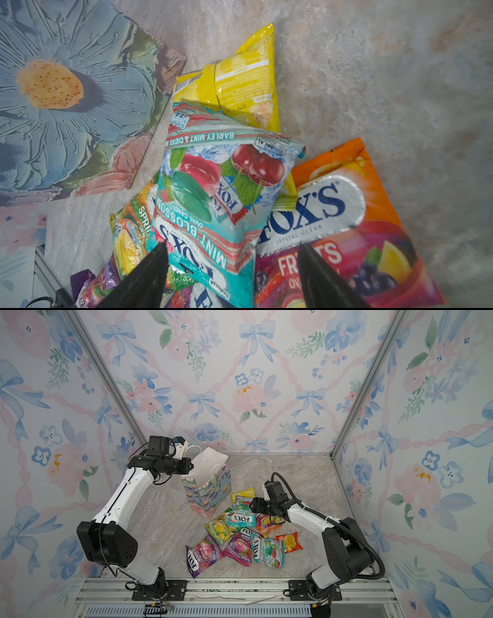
Tool tip up/down in camera frame to the yellow packet at 240,79 = up
camera depth of the yellow packet at 240,79 (centimeters) = 14.2
the yellow packet at 240,79 lateral position vs fingertips (centimeters) = right: 0.8
